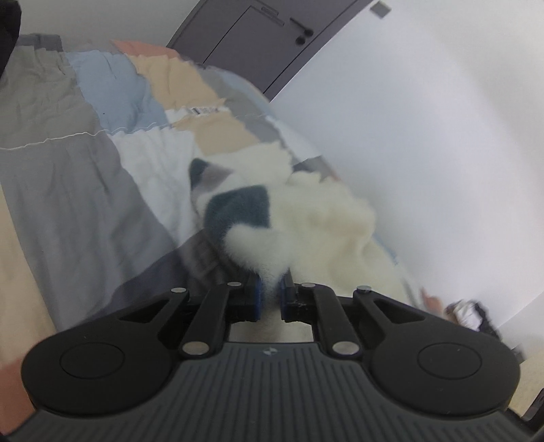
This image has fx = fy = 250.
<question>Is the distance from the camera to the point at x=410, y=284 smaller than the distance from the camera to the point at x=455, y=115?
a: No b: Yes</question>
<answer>b</answer>
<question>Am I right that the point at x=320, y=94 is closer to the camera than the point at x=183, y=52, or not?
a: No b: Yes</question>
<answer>b</answer>
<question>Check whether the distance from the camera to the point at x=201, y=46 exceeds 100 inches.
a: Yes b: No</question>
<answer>b</answer>
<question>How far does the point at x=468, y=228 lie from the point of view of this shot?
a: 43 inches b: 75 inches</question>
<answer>a</answer>
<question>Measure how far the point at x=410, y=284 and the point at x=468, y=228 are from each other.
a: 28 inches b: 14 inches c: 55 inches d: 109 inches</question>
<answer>a</answer>
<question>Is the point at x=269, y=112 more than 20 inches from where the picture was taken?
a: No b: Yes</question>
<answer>b</answer>
